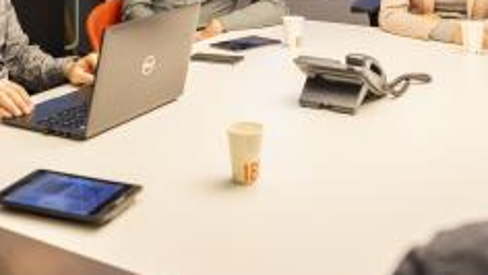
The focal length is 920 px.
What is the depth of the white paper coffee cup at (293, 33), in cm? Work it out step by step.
Edges: (294, 15), (291, 50)
True size across the line of sight ≈ 11.7 cm
Size in the image = √((294 - 291)² + (50 - 15)²) = 35 px
Depth = focal length × true size / size in the image = 920 × 11.7 / 35 = 307.5 cm
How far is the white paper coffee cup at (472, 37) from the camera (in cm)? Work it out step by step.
Edges: (472, 20), (472, 52)
True size across the line of sight ≈ 10.2 cm
Size in the image = 52 - 20 = 32 px
Depth = focal length × true size / size in the image = 920 × 10.2 / 32 = 293.2 cm
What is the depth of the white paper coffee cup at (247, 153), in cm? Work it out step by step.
Edges: (245, 121), (245, 185)
True size across the line of sight ≈ 11.4 cm
Size in the image = 185 - 121 = 64 px
Depth = focal length × true size / size in the image = 920 × 11.4 / 64 = 163.9 cm
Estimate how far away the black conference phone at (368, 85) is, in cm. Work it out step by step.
Edges: (302, 84), (431, 80)
True size across the line of sight ≈ 31.3 cm
Size in the image = √((431 - 302)² + (84 - 80)²) = 129 px
Depth = focal length × true size / size in the image = 920 × 31.3 / 129 = 223.2 cm
